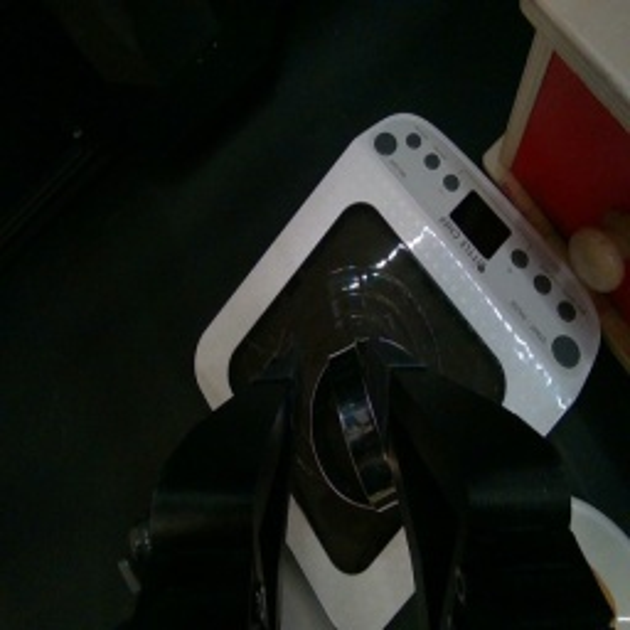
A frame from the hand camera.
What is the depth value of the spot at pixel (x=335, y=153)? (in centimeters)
about 25.2 centimeters
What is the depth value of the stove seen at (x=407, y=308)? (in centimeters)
about 20.2 centimeters
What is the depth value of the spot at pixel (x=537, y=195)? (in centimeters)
about 20.1 centimeters
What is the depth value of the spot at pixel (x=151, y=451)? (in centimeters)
about 24.6 centimeters
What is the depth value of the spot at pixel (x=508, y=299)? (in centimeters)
about 18.9 centimeters
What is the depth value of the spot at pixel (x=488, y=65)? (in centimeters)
about 23.6 centimeters
